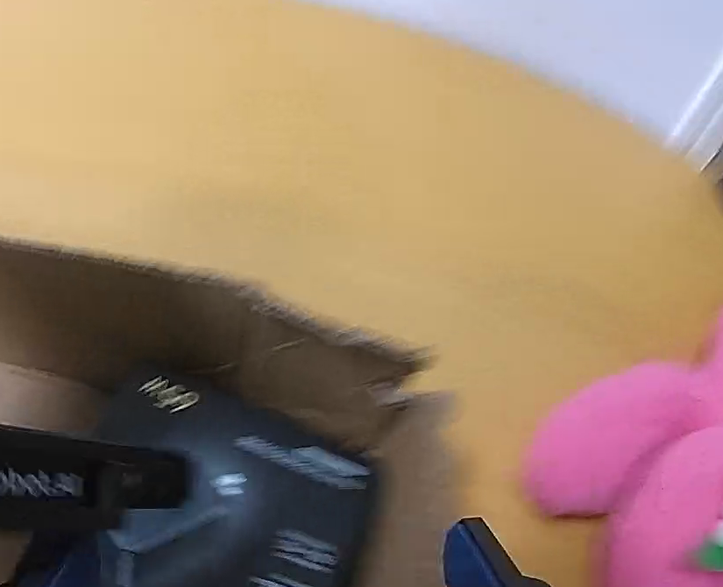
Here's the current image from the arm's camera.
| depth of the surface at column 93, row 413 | 20.9 cm |
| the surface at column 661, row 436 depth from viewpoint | 23.5 cm |
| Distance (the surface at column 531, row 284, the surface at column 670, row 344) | 13.2 cm |
